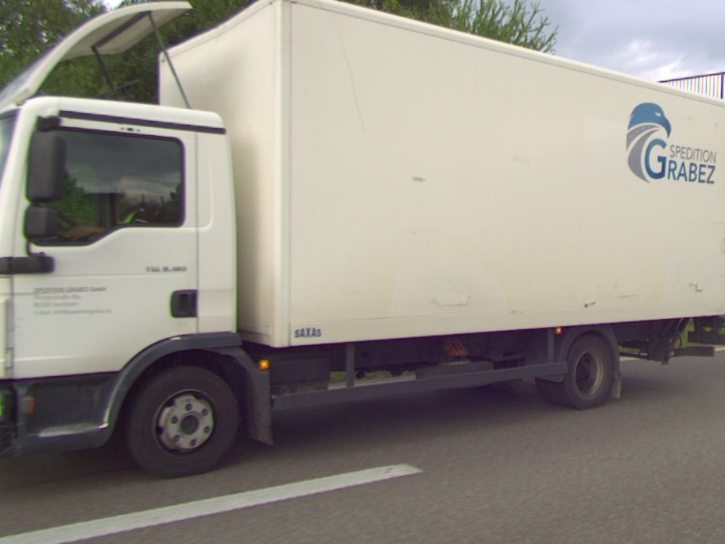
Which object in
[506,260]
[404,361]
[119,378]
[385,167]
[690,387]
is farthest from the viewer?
[690,387]

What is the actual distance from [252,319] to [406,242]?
4.53 feet

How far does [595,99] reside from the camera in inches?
302

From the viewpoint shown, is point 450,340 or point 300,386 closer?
point 300,386

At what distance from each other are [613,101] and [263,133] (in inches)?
150

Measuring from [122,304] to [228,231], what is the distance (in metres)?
0.85

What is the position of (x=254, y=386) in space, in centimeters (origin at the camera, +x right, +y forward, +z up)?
(-76, 593, -80)

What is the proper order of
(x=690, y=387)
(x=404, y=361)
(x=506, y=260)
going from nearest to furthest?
(x=506, y=260) < (x=404, y=361) < (x=690, y=387)

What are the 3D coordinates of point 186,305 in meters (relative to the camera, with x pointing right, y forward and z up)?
(-1.19, 5.72, -0.22)

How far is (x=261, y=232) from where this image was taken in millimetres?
5991

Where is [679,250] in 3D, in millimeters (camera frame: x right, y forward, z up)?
(3556, 8469, 226)

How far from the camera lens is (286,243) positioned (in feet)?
20.0

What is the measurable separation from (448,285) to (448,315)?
0.80ft

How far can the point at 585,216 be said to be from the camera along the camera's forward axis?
7.63m

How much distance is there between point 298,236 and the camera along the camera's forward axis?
6.57 meters

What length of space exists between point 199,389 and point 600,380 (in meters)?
4.52

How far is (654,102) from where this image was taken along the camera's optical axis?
8.17 meters

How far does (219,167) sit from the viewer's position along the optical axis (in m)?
5.80

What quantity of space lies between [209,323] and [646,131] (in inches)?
198

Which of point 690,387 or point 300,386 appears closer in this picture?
point 300,386

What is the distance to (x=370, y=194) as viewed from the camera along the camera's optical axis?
20.7 ft

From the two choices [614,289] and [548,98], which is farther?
[614,289]

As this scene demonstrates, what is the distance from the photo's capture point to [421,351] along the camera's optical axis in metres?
7.59
